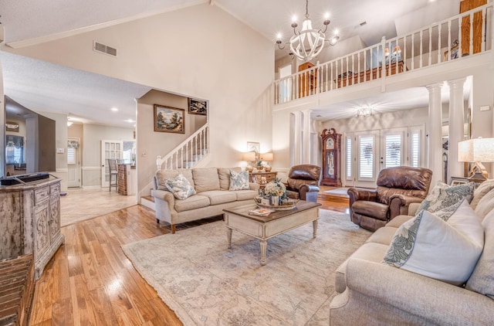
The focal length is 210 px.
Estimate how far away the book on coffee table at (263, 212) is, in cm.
252.1
